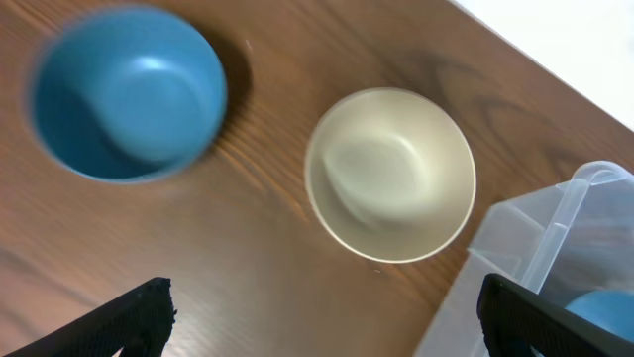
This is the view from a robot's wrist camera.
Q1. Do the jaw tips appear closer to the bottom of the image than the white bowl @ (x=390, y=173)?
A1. Yes

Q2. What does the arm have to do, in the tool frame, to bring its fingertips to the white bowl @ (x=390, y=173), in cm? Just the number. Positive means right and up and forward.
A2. 8.2, -8.5, 26.5

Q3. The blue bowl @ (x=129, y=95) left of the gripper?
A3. Yes

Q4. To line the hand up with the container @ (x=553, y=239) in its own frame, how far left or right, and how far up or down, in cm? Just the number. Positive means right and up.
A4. 18.0, -7.7

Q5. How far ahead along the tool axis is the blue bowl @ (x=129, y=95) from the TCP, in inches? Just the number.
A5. 11.0

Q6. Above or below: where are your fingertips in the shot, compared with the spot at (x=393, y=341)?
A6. Above

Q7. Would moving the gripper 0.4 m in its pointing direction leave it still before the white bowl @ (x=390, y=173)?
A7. No

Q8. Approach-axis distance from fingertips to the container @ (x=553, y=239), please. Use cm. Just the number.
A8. 12.9

